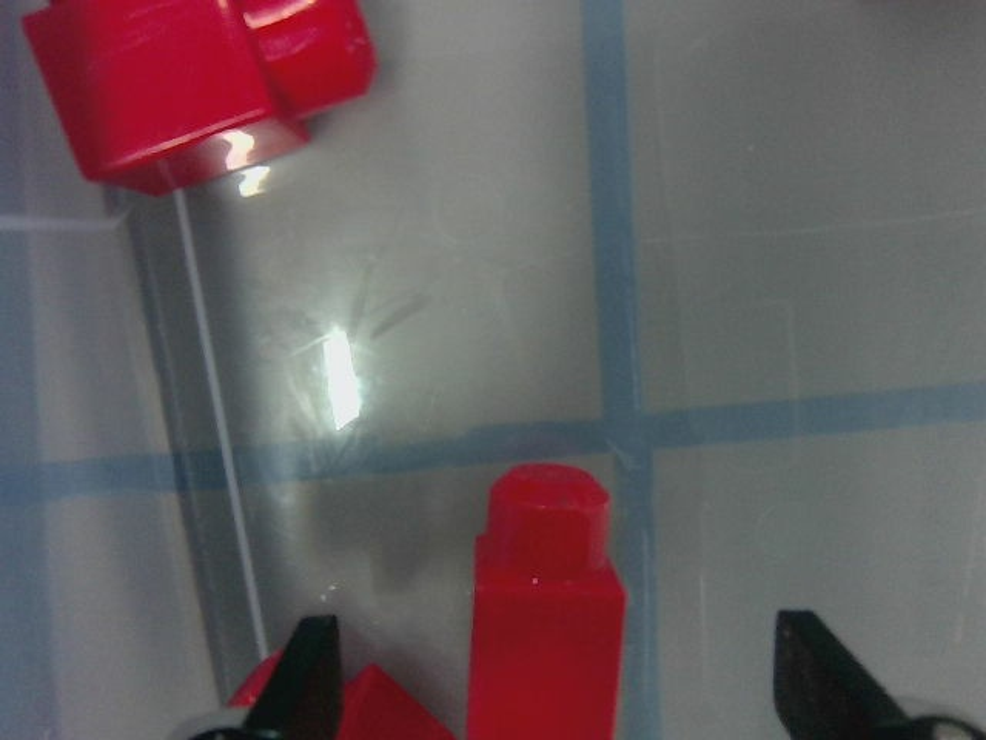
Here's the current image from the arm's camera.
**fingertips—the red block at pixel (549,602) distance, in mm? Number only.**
19

